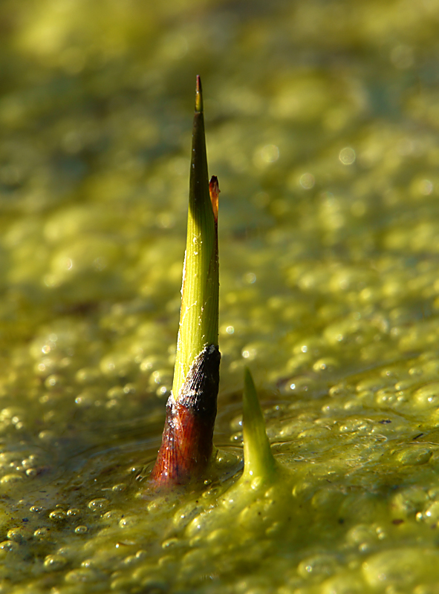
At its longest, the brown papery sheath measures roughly 33 millimeters.
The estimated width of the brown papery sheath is 10 millimeters.
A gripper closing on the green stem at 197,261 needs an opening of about 6 millimeters.
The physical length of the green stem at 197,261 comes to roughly 67 millimeters.
